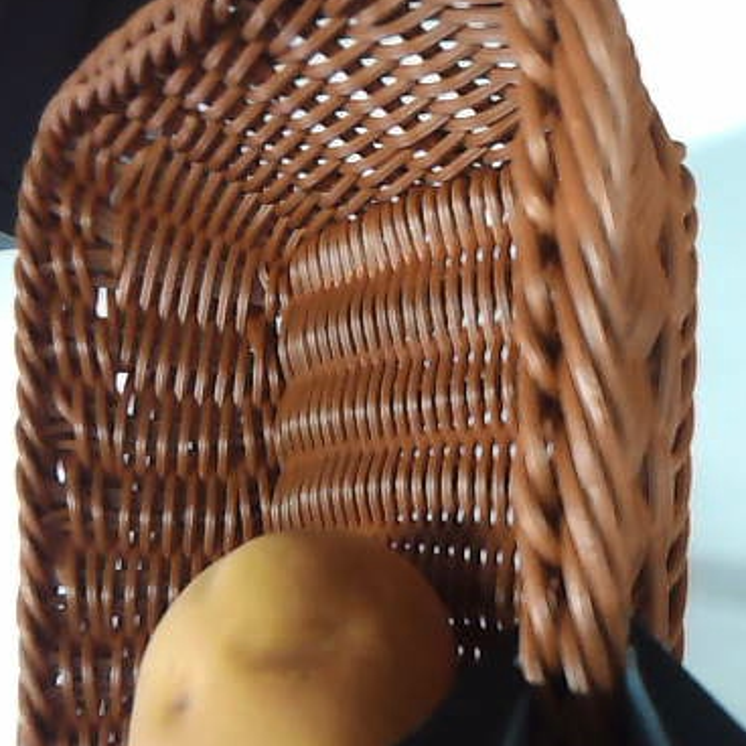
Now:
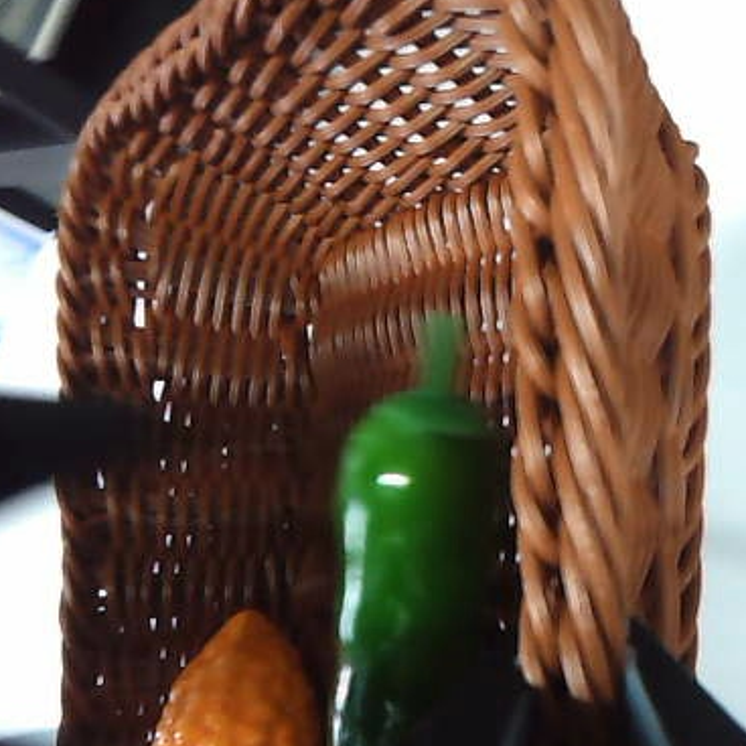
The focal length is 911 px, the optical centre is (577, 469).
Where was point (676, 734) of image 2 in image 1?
on the gripper
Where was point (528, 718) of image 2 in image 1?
on the gripper
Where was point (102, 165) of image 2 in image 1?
moved
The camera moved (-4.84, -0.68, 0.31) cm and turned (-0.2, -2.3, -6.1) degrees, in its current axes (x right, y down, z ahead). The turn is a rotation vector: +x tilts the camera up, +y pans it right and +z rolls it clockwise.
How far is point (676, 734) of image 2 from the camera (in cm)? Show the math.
Same point in image 1: it moves with the camera, so can't triangulate
Estimated depth ≈ 9.6 cm
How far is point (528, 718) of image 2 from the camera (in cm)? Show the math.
Same point in image 1: it moves with the camera, so can't triangulate
Estimated depth ≈ 10.5 cm
